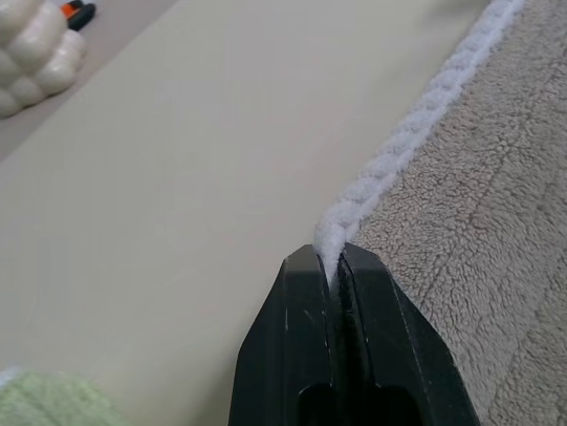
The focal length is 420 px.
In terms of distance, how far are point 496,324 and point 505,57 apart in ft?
0.302

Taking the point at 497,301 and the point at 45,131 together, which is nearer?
the point at 497,301

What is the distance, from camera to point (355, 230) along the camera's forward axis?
0.105 metres

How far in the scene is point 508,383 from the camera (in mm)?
83

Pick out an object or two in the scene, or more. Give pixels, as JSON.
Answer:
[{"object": "cord", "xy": [413, 116]}]

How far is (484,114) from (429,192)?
34 millimetres

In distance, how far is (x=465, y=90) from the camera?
0.423 feet

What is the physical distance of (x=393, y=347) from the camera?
0.062 metres

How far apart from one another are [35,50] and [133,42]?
0.274ft

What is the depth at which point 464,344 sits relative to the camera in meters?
0.088

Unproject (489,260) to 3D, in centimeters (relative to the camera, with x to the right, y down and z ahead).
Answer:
(4.9, 1.1, 9.7)

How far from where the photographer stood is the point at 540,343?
0.284 feet

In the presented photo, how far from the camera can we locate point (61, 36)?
39.8 cm

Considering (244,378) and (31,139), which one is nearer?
(244,378)

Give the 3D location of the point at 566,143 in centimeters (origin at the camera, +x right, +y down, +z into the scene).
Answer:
(7.7, -1.9, 11.1)

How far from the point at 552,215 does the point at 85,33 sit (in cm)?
51.8

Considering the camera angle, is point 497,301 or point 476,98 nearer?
point 497,301

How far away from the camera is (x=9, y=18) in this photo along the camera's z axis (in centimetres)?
34.5
